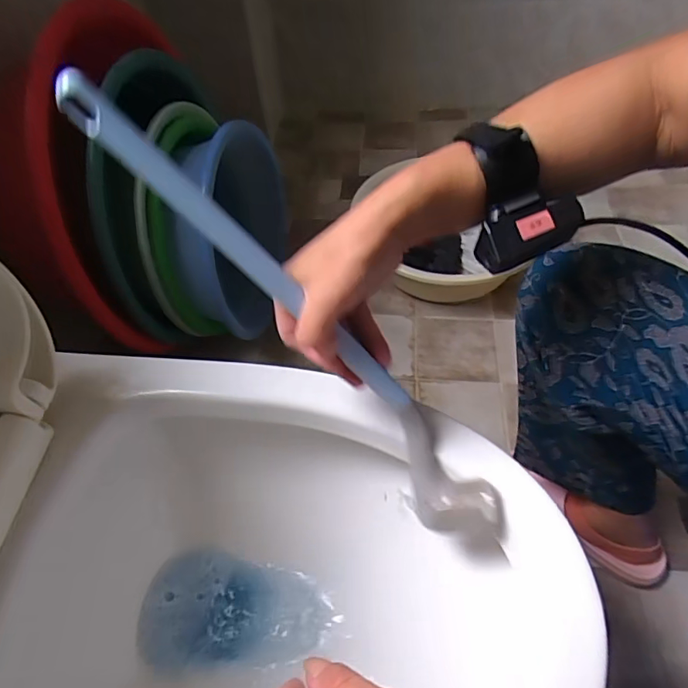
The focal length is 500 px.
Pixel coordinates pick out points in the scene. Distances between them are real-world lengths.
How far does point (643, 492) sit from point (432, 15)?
1.246 m

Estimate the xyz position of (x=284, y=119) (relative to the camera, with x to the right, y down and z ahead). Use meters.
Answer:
(-0.163, -0.620, 1.375)

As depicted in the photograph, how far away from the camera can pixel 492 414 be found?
0.856 metres

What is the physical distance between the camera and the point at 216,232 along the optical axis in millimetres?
308

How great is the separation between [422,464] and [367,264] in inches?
6.79

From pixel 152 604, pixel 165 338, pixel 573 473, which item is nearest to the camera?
pixel 152 604

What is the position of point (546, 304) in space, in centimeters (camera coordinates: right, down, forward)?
(18.1, -3.5, 44.6)

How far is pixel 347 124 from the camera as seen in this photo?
4.838 feet

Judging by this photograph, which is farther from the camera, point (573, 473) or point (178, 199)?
point (573, 473)

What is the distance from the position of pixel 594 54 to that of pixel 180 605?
1.507 m

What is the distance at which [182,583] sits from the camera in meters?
0.498

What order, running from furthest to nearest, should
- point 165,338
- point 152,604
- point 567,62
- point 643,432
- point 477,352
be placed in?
point 567,62
point 477,352
point 165,338
point 152,604
point 643,432

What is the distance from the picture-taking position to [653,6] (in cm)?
119.1

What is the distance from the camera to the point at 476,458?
0.399 meters

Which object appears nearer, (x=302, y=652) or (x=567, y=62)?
(x=302, y=652)

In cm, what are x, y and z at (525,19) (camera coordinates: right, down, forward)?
(44.1, -78.9, 121.1)

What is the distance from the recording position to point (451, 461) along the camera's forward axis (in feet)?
1.308

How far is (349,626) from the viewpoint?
47.0 centimetres

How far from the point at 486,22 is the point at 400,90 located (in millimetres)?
271

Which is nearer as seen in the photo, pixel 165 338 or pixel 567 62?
pixel 165 338

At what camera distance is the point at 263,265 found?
32.3cm

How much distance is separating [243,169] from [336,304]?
63.4 centimetres

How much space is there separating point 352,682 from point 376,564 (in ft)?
0.861
